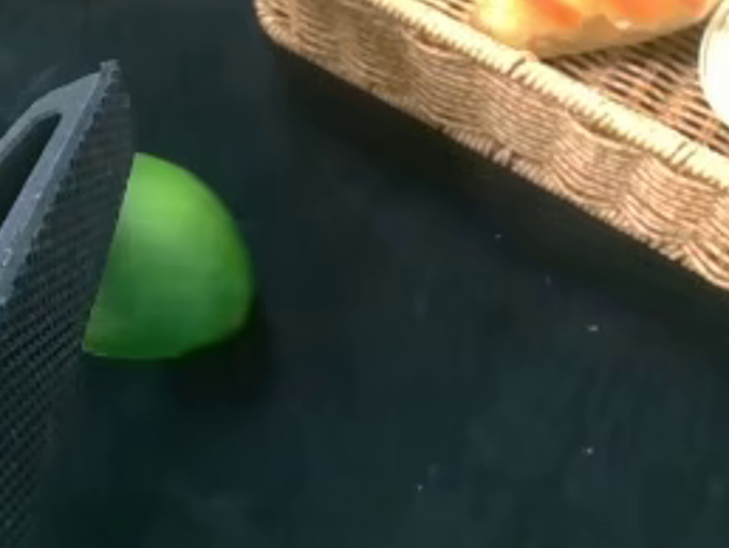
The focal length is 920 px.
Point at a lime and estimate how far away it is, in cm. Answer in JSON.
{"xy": [168, 261], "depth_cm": 27.4}
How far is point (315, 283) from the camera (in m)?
0.324
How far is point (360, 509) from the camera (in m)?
0.289
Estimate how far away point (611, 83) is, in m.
0.352
